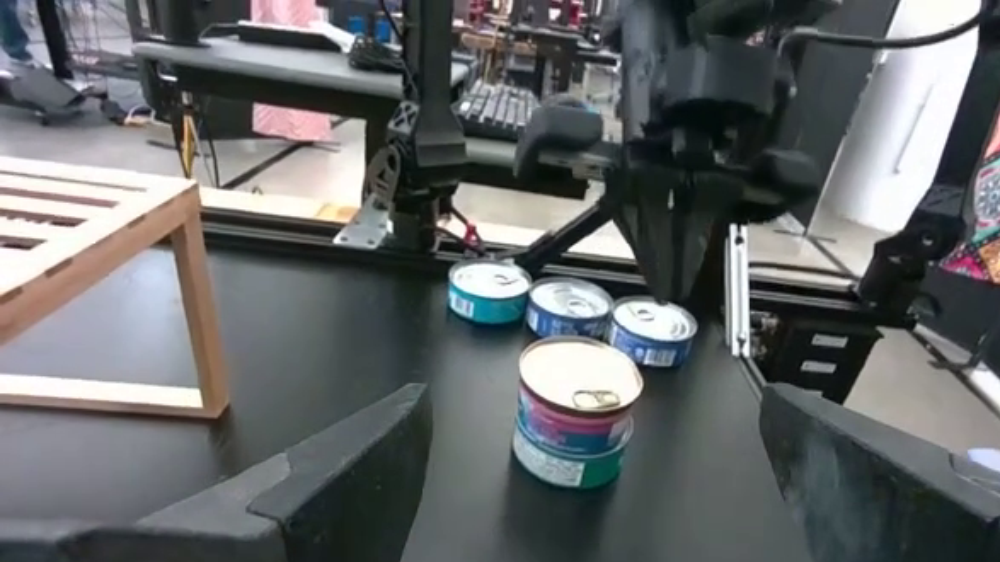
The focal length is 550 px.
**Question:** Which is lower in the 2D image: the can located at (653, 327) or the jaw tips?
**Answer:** the jaw tips

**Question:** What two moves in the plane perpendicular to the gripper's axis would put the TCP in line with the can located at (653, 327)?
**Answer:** right by 88 millimetres, then down by 143 millimetres

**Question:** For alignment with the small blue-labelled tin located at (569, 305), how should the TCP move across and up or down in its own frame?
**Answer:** right by 8 millimetres, then down by 129 millimetres

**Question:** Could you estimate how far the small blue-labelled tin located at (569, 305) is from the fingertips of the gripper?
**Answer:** about 445 millimetres

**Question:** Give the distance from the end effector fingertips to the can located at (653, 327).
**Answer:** about 435 millimetres

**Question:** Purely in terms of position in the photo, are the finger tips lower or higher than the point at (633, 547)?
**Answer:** higher

